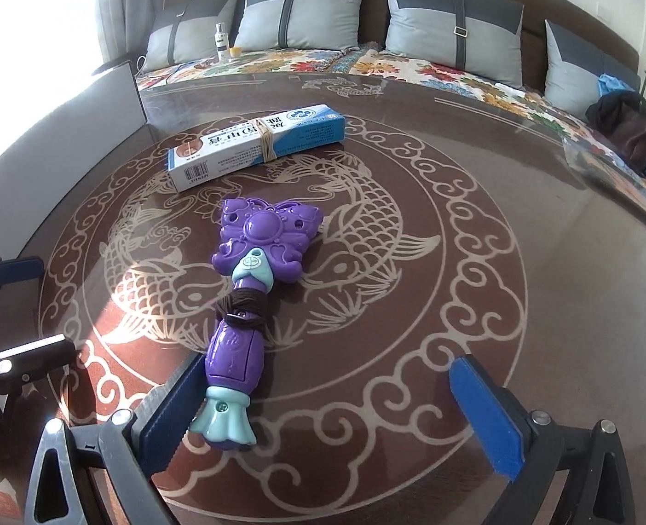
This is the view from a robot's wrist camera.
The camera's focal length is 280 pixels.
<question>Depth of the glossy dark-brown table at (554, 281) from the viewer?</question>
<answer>136 mm.</answer>
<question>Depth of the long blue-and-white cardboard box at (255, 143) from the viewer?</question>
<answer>191 mm.</answer>
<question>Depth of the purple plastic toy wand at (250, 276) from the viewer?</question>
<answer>119 mm.</answer>
